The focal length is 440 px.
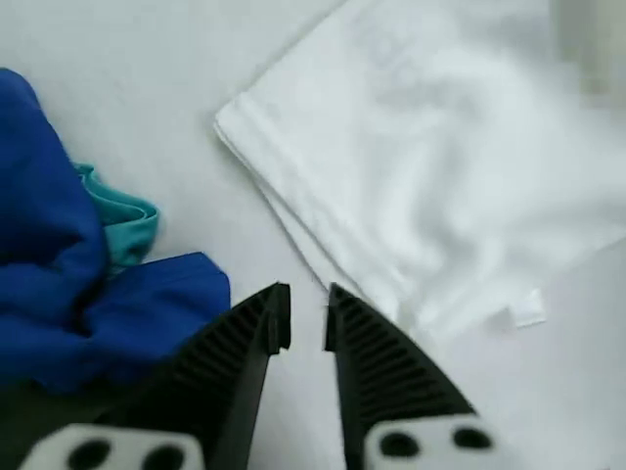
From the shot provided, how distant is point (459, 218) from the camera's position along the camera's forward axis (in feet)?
0.66

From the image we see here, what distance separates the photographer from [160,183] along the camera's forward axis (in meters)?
0.22

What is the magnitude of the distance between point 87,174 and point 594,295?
242 millimetres

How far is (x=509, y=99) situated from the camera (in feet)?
0.62

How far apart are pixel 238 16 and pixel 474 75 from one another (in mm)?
105

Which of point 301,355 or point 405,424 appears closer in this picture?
point 405,424

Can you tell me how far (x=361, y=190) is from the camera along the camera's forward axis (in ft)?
0.67

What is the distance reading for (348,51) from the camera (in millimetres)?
191

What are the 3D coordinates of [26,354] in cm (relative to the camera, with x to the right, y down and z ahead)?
(-11.1, 4.6, 17.2)

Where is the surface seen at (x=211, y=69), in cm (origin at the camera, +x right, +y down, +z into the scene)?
(-4.6, -7.5, 20.0)

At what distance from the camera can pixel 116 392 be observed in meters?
0.19

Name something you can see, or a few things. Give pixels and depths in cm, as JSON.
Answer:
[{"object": "blue shirt", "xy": [59, 274], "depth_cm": 18.1}]

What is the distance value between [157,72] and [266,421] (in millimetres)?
185

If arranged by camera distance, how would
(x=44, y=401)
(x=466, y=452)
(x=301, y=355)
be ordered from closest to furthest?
(x=466, y=452) < (x=44, y=401) < (x=301, y=355)

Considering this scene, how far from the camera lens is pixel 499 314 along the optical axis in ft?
0.69

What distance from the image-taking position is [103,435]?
2.84 inches

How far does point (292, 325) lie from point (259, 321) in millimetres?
115

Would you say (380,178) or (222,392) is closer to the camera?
(222,392)
